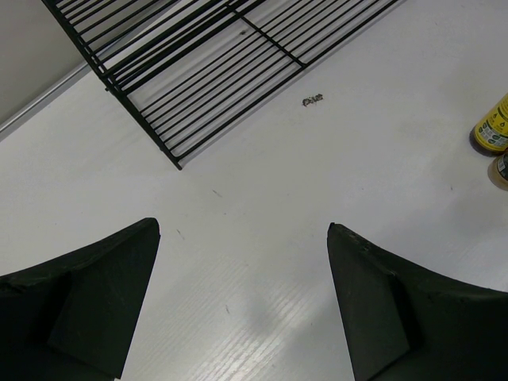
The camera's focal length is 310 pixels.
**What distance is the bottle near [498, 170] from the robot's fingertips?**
approximately 31.6 centimetres

